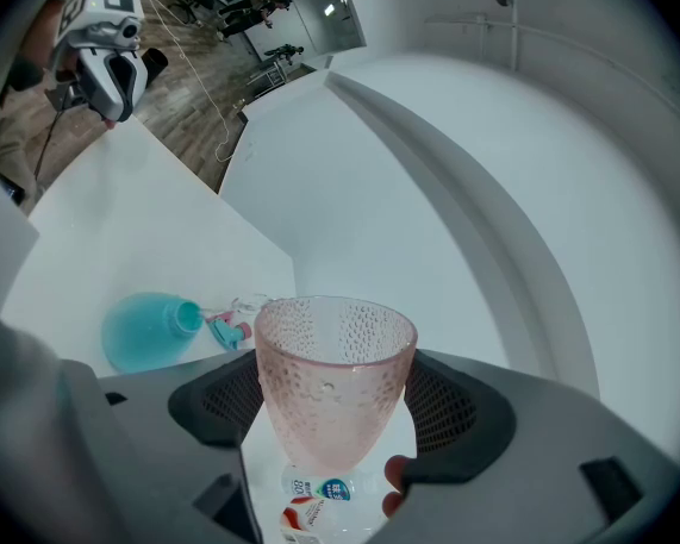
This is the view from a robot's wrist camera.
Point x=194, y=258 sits 0.257 m from the camera.
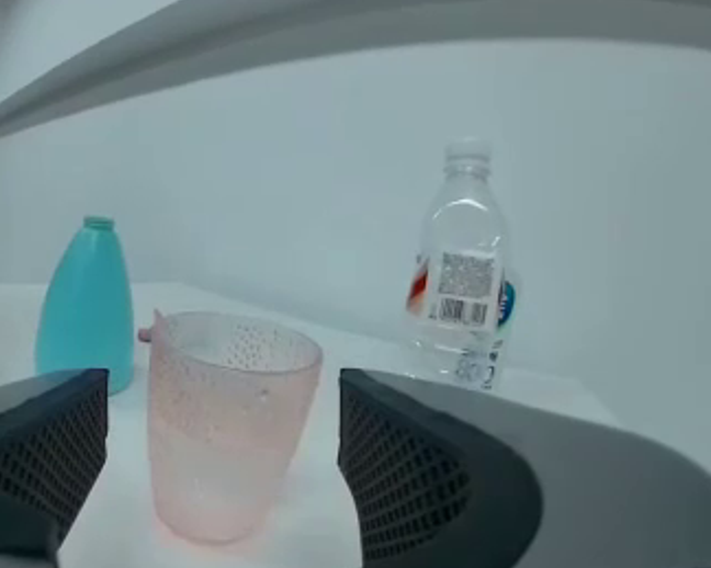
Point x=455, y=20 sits 0.572 m from the camera.
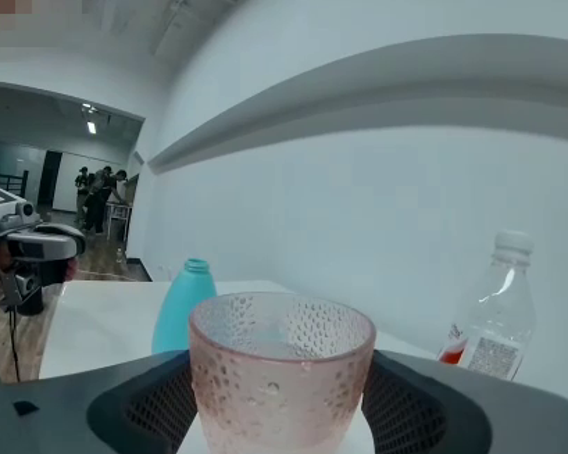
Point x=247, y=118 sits 1.073 m from the camera.
